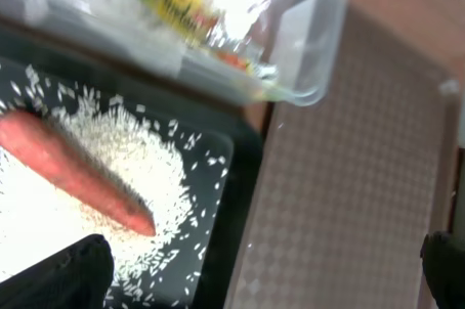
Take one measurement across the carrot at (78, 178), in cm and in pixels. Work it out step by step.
Real span ≈ 12.9 cm
Edges: (1, 117), (150, 236)
Span in the image = √((150 − 1)² + (236 − 117)²) = 191 px
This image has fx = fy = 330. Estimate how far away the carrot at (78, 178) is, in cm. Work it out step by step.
Distance = focal length × real span ÷ span in the image = 330 × 12.9 ÷ 191 = 22.3 cm
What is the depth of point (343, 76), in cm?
38.7
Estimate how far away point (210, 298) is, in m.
0.280
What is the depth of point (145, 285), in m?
0.269
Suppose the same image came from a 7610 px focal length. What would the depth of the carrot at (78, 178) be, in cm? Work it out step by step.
Distance = focal length × real span ÷ span in the image = 7610 × 12.9 ÷ 191 = 514.0 cm
